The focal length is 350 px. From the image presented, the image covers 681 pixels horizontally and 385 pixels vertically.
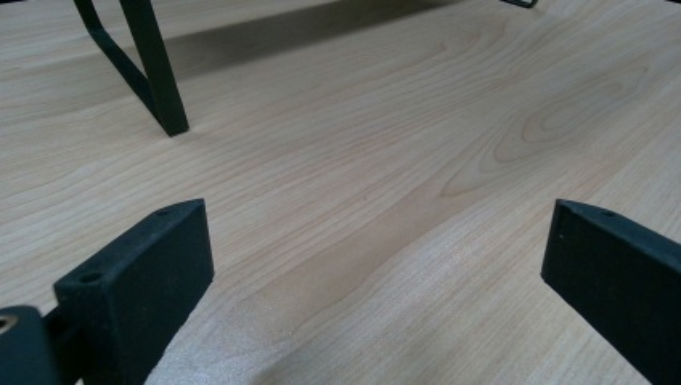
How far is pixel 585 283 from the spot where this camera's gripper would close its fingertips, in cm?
6.0

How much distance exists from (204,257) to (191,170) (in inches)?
7.19

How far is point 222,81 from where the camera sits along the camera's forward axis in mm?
357

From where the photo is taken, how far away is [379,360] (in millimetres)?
162

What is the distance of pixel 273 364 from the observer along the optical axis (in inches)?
6.28

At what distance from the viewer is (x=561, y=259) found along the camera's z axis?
0.092 meters

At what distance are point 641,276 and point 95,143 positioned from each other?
0.331 metres

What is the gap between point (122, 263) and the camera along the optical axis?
6.3 centimetres

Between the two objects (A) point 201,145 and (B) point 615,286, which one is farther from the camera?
(A) point 201,145

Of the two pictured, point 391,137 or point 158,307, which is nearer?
point 158,307

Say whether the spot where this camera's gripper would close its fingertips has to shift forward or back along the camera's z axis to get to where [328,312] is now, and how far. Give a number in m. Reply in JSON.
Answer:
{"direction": "forward", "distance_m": 0.066}

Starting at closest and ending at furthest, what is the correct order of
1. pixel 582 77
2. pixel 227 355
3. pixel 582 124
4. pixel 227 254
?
pixel 227 355 < pixel 227 254 < pixel 582 124 < pixel 582 77

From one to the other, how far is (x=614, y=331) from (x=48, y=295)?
0.235 m

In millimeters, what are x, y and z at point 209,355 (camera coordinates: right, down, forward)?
(-61, 76, 162)

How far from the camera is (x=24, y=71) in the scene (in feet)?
1.173

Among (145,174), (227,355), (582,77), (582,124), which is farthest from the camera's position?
(582,77)

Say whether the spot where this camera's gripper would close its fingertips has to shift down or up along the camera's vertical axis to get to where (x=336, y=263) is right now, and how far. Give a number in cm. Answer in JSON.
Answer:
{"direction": "down", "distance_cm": 3.3}

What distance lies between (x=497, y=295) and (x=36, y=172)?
31.6cm

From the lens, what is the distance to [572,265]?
88mm

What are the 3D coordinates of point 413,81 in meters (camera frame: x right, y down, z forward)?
(0.077, -0.118, 0.365)

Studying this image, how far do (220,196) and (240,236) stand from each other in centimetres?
4.0

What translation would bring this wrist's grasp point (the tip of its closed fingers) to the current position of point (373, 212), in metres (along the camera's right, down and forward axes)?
(0.012, 0.005, 0.117)

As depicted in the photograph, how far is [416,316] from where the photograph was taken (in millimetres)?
178

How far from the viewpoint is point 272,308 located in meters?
0.180

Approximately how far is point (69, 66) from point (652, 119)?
583 mm

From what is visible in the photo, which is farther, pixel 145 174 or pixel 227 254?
pixel 145 174

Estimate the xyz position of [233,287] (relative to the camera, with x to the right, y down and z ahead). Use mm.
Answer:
(-58, 51, 188)
